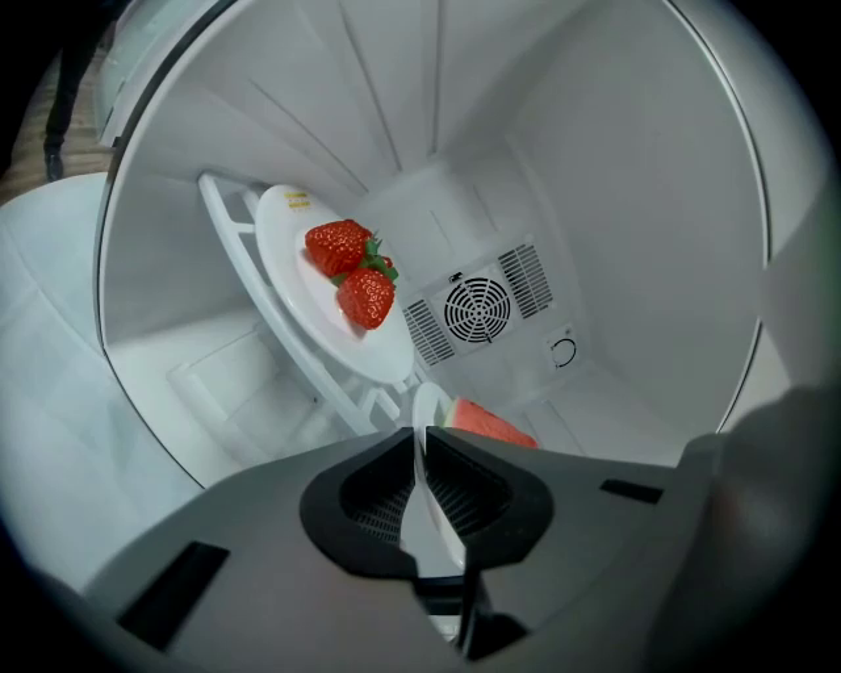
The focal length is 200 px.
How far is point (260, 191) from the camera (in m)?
0.08
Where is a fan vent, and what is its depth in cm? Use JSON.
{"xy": [521, 264], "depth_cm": 20.8}
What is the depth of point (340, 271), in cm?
10.4
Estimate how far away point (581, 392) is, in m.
0.22
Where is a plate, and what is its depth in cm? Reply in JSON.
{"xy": [298, 291], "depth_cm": 7.5}
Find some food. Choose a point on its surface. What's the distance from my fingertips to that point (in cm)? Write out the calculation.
Where the fingertips would meet: pixel (430, 421), depth ≈ 11.0 cm
Food: pixel (365, 293), depth ≈ 9.8 cm
Forward = object depth − fingertip depth = 9.8 − 11.0 = -1.2 cm
Right of the fingertips ≈ -3.4 cm
Down from the fingertips ≈ -7.2 cm
Distance = √(forward² + right² + down²) = √((-1.2)² + (-3.4)² + (-7.2)²) = 8.1 cm
